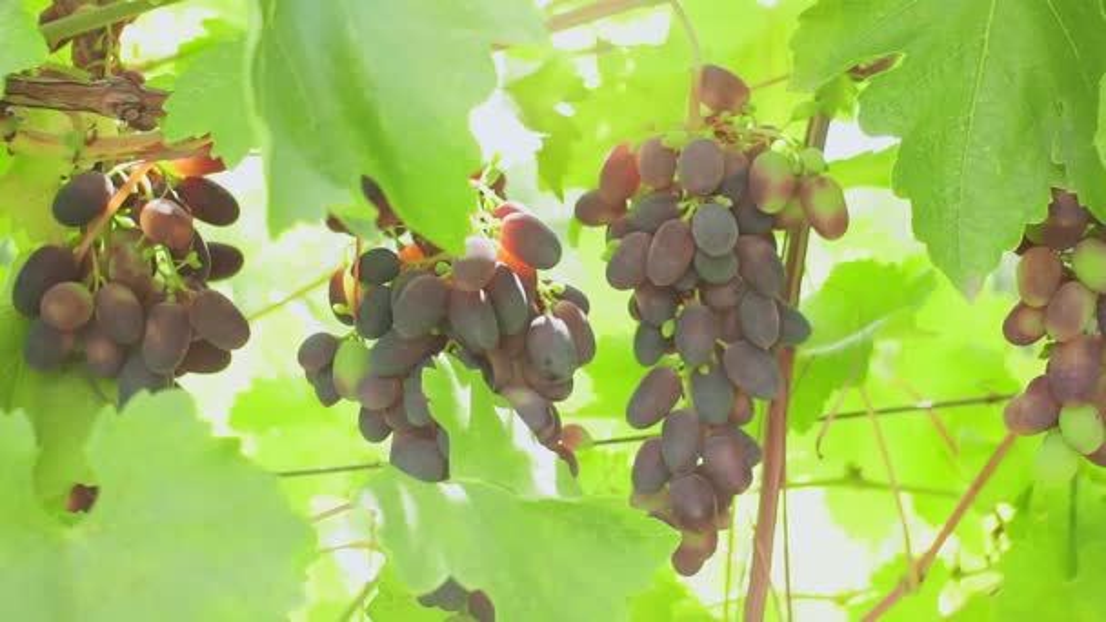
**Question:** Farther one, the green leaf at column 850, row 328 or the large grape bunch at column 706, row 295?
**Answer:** It's the green leaf.

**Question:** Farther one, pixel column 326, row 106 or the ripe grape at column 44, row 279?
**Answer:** It's the ripe grape at column 44, row 279.

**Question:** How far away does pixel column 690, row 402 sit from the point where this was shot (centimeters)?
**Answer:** The depth is 119.8 cm.

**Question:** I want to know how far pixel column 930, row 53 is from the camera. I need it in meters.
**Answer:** Looks like 1.144 m.

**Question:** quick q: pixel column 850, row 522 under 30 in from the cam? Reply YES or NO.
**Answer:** NO

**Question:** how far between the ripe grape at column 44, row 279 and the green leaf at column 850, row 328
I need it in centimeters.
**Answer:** approx 44.9 cm

